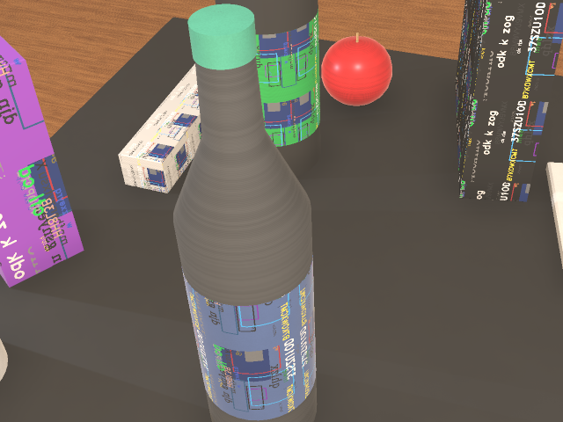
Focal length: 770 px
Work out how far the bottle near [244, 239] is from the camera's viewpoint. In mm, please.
The distance between the lens and the bottle near [244, 239] is 389 mm.
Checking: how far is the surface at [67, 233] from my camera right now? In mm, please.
The distance between the camera and the surface at [67, 233] comes out to 650 mm.
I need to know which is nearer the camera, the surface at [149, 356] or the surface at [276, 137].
Comparing the surface at [149, 356] with the surface at [276, 137], the nearer to the camera is the surface at [149, 356].
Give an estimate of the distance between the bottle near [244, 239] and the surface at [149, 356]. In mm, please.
From the bottle near [244, 239] to the surface at [149, 356] it is 230 mm.
